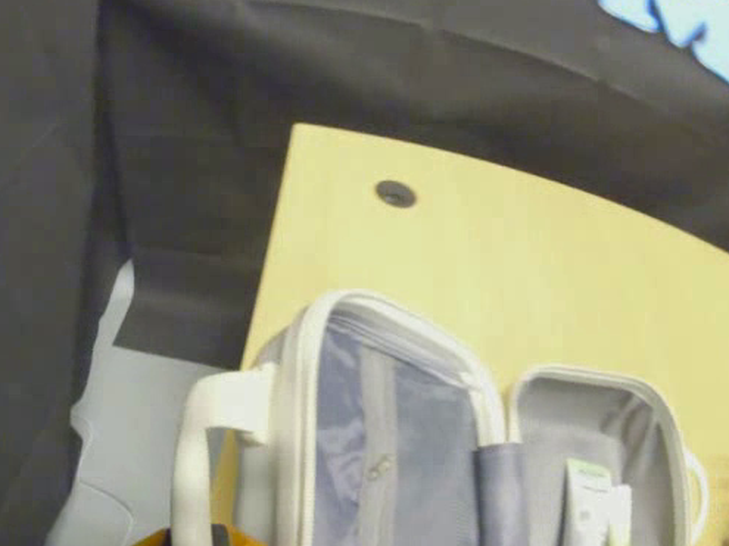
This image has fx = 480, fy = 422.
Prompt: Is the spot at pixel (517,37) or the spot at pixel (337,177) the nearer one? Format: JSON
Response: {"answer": "spot at pixel (337,177)"}

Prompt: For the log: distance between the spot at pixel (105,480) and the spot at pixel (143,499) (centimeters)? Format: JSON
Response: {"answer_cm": 12.5}

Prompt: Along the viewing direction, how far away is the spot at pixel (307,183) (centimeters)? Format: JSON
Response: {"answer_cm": 62.5}

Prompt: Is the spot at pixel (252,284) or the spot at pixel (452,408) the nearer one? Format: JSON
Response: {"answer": "spot at pixel (452,408)"}

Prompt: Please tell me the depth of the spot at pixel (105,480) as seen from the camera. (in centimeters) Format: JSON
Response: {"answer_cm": 99.4}

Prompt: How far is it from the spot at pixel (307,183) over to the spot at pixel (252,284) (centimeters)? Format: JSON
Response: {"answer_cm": 77.9}

